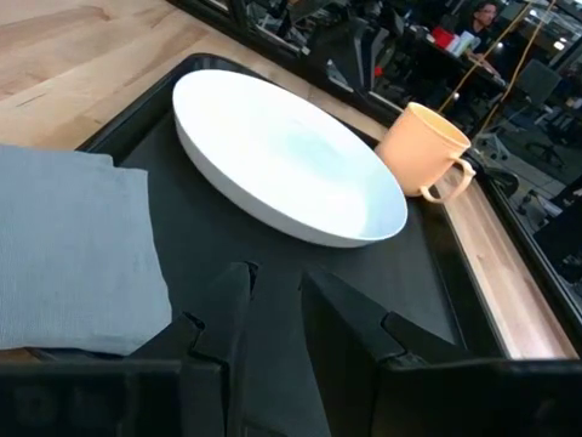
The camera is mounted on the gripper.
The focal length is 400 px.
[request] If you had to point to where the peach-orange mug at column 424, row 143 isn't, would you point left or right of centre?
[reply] left
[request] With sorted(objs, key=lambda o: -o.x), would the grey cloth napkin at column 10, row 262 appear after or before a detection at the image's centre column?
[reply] after
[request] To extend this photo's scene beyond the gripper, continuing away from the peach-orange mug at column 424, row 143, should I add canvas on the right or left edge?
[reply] left
